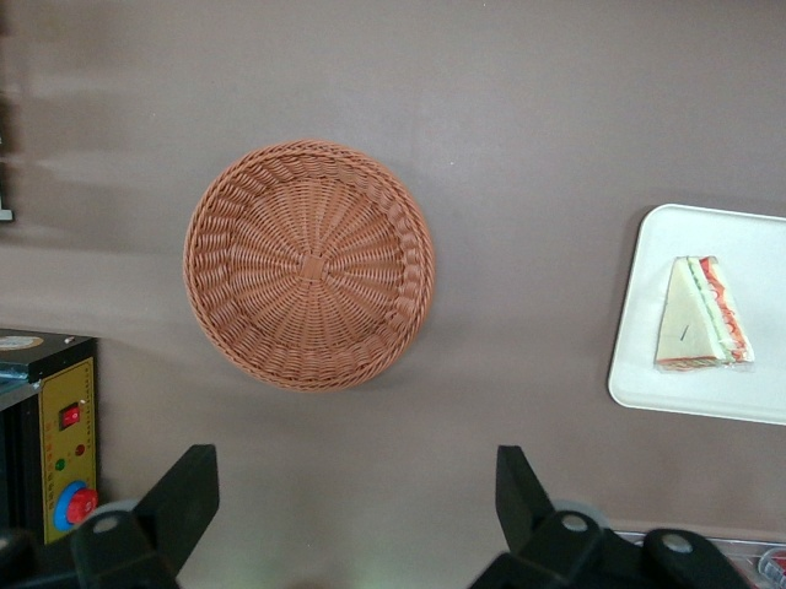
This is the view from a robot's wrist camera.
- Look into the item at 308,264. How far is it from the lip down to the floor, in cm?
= 4
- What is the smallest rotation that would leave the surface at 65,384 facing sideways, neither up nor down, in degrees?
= 0
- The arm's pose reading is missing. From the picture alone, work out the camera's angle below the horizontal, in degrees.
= 80
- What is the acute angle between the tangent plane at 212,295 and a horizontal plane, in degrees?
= 58
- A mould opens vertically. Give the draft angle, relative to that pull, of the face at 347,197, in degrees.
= 89
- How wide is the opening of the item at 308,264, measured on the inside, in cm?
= 28
